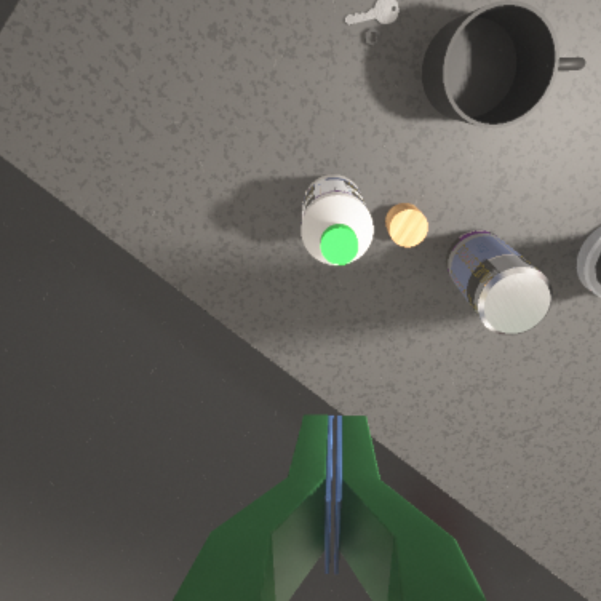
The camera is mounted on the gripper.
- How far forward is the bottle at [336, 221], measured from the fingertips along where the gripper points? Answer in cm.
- Still 28.1 cm.
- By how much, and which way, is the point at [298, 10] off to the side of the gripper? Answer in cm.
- My estimate is 3.9 cm to the left.
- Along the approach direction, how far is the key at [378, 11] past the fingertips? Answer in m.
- That'd be 0.409 m.
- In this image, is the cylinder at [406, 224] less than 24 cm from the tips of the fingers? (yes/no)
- No.
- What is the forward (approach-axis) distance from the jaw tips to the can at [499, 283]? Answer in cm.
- 28.7 cm forward.
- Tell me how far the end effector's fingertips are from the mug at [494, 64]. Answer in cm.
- The fingertips are 44.5 cm from the mug at [494, 64].
